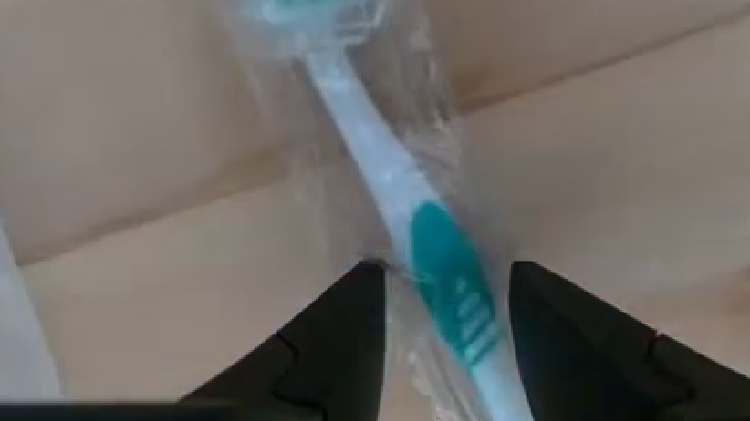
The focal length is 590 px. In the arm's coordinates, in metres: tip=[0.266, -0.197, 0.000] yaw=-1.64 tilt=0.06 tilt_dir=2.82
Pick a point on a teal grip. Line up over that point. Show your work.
Teal grip: pixel (451, 276)
Going straight down, the gripper lands at: (449, 275)
Offset right in the image ~ 0.000 m
Offset up in the image ~ 0.000 m
Image right, in the arm's axes = (cos(yaw), sin(yaw)) = (cos(-1.64), sin(-1.64)) = (-0.069, -0.998)
Image up, in the arm's axes = (-sin(yaw), cos(yaw)) = (0.998, -0.069)
Move = offset right * image right + offset up * image up = 0.000 * (-0.069, -0.998) + 0.000 * (0.998, -0.069) = (0.000, 0.000) m
Goal = tip + move = (0.266, -0.197) + (0.000, 0.000) = (0.266, -0.197) m
Length of the move = sqrt(0.000**2 + 0.000**2) = 0.000 m
Lined up before the move (within 0.02 m)? 0.000 < 0.02, so yes
